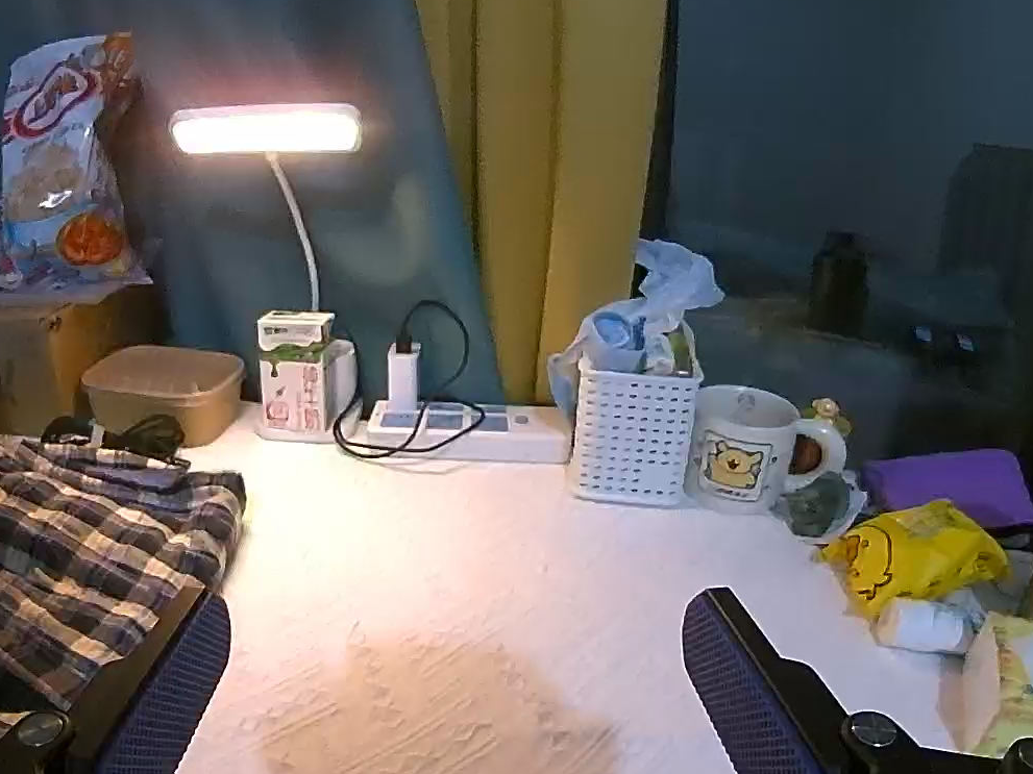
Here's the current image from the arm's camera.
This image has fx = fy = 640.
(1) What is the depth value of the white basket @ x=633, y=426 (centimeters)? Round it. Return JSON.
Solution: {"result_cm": 49}
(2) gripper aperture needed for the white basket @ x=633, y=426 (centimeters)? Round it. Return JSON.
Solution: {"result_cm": 9}
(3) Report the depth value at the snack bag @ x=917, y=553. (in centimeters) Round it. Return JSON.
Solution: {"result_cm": 35}
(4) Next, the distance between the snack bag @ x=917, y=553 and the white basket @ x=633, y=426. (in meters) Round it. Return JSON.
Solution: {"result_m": 0.24}
